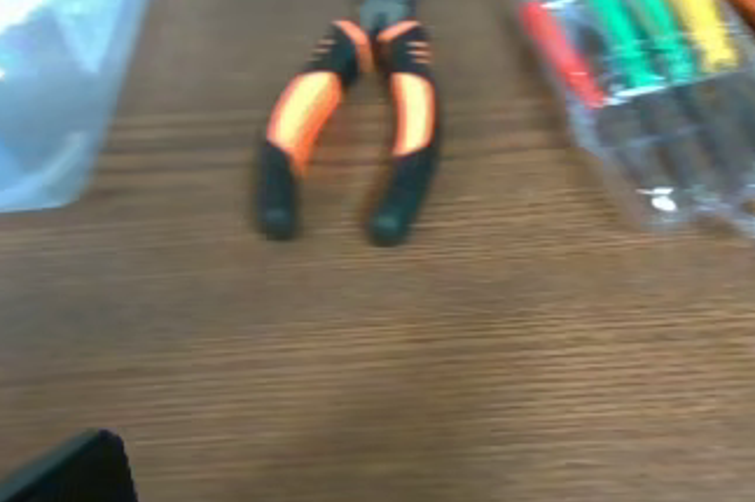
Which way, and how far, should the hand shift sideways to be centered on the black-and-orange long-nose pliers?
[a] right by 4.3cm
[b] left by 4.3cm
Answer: [b] left by 4.3cm
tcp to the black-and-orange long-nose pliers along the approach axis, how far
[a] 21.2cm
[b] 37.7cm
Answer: [a] 21.2cm
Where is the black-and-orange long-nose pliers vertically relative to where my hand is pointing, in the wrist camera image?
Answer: Up by 0.3cm.
